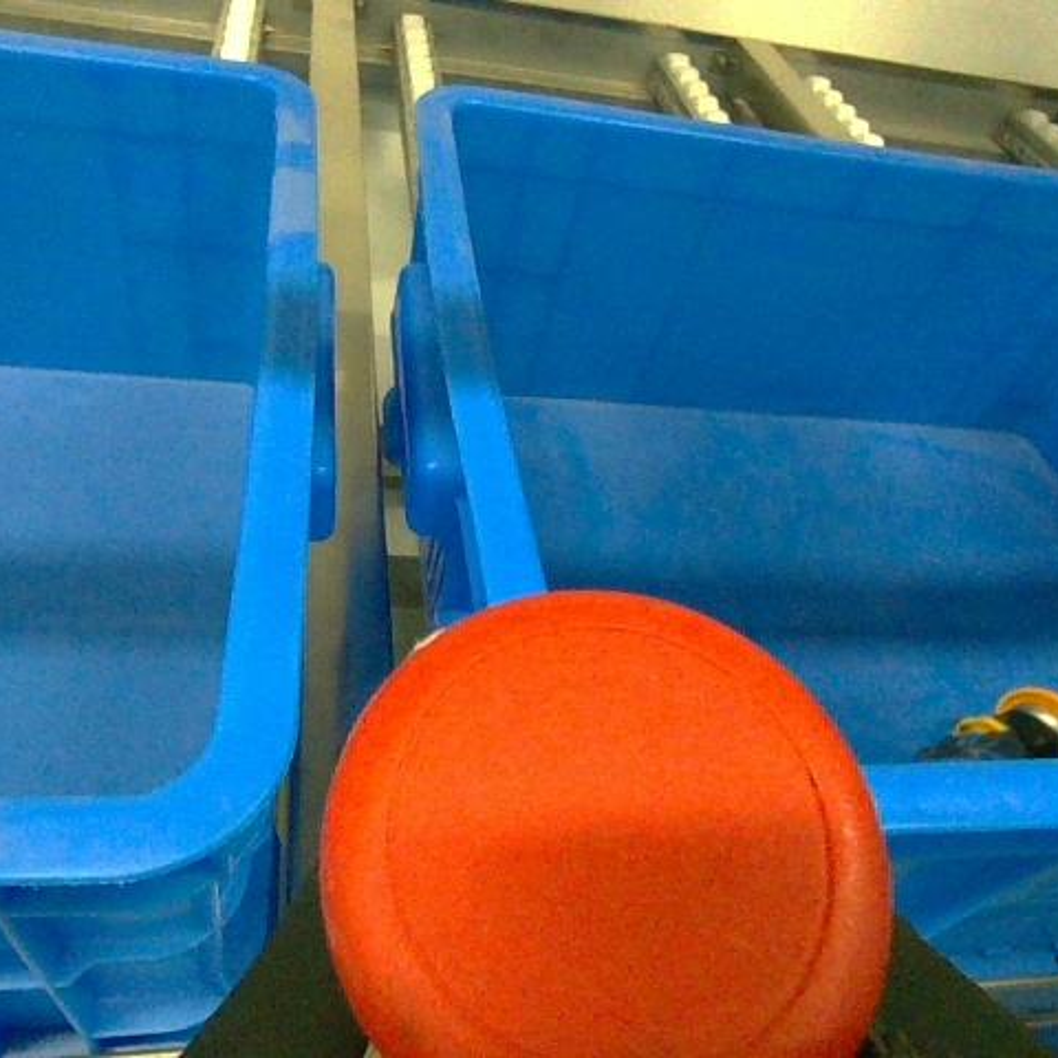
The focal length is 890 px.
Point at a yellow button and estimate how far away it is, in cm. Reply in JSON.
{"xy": [1037, 724], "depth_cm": 36.2}
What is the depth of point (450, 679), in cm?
6.7
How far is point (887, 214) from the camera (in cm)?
41.8
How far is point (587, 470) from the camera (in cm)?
46.2
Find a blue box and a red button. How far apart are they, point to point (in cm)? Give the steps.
Blue box: pixel (474, 463), depth ≈ 22.2 cm
Red button: pixel (607, 825), depth ≈ 5.9 cm
Difference across the image ≈ 4.1 cm
Depth difference = 22.2 − 5.9 = 16.3 cm
Total distance = √(difference across the image² + depth difference²) = √(4.1² + 16.3²) = 16.8 cm
